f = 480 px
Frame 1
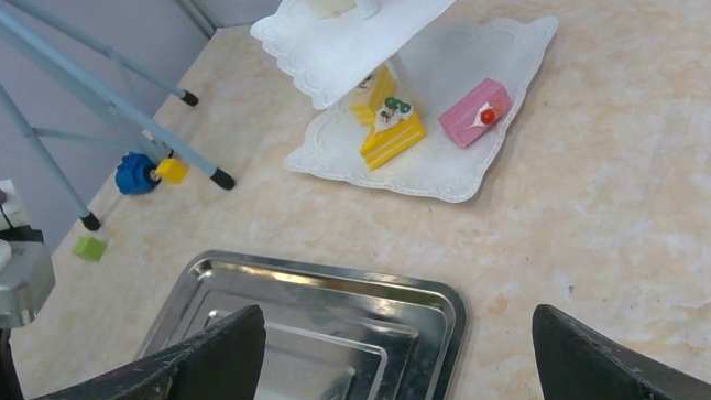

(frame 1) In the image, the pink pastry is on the right.
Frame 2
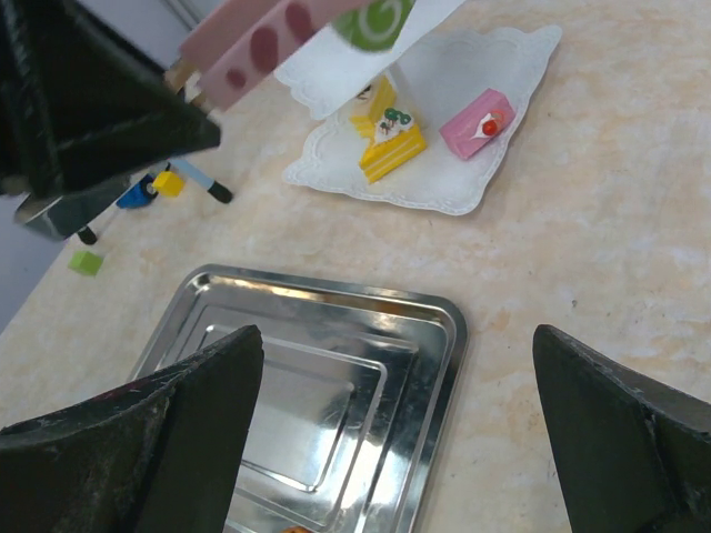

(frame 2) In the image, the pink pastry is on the right.
